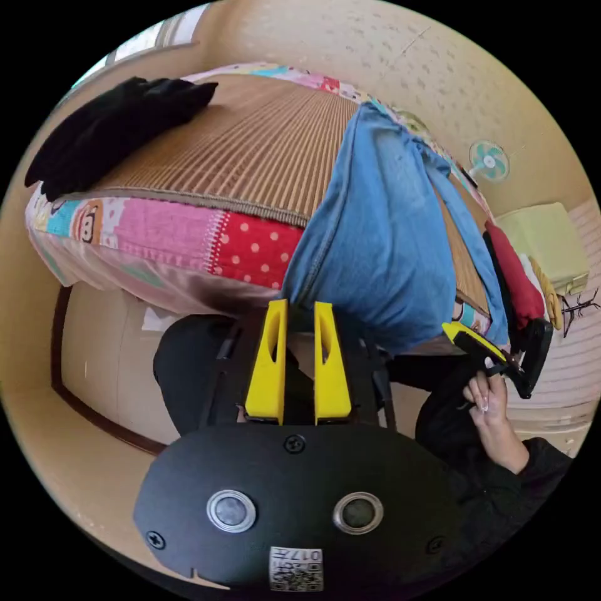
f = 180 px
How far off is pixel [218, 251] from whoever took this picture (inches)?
Around 5.2 inches.

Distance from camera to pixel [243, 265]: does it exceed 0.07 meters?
Yes.

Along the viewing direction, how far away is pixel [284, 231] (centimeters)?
Around 14.0 centimeters.

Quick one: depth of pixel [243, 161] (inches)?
Around 5.9 inches.

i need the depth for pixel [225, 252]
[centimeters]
Around 13.4 centimeters.

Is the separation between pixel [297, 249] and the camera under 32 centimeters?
Yes.

